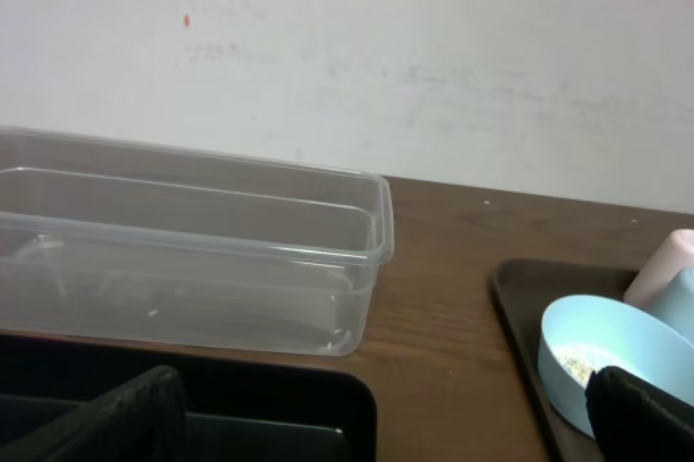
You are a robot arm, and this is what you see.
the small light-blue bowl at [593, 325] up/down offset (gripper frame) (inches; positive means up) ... -5.8
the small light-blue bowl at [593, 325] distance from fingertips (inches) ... 12.2
